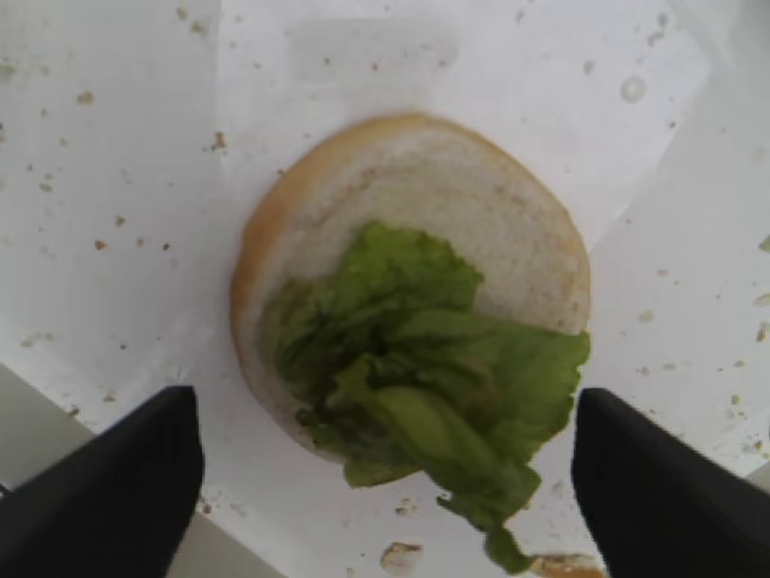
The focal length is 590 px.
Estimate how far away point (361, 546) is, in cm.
18.8
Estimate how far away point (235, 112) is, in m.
0.14
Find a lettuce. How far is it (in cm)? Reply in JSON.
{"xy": [410, 382], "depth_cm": 12.5}
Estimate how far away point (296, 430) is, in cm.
15.4
